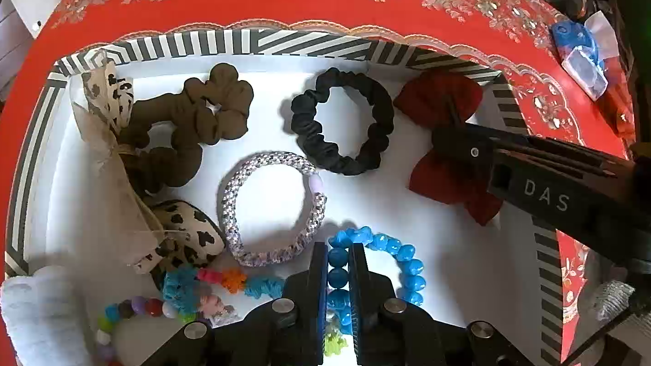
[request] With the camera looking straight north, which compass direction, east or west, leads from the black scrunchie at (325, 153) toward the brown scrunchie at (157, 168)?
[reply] west
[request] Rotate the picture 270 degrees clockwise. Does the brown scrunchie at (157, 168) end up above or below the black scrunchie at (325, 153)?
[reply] below
